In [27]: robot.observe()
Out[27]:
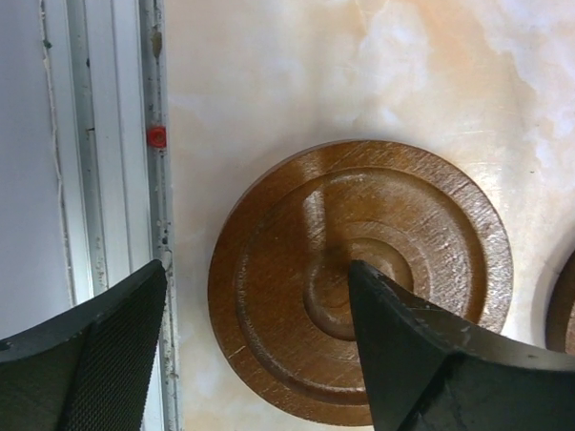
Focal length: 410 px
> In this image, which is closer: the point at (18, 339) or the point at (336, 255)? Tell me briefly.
The point at (18, 339), by the look of it.
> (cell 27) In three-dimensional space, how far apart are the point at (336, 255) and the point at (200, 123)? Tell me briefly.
Estimated: 67 millimetres.
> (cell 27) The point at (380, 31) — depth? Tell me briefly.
Depth: 141 millimetres.
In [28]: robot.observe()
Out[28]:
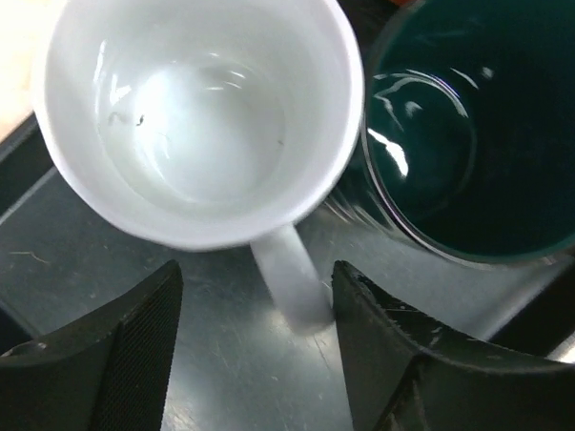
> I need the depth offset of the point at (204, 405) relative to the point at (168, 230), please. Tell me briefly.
About 94 millimetres further away.
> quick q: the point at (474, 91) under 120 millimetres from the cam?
No
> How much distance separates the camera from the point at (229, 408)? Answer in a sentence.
That's 206 millimetres.
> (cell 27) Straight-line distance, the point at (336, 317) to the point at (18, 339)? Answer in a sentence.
The distance is about 108 millimetres.
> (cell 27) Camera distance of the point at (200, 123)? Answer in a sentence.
Its depth is about 143 millimetres.
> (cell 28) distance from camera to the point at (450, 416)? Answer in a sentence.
It's 62 millimetres away.
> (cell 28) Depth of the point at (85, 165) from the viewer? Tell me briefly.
Somewhere near 107 millimetres.
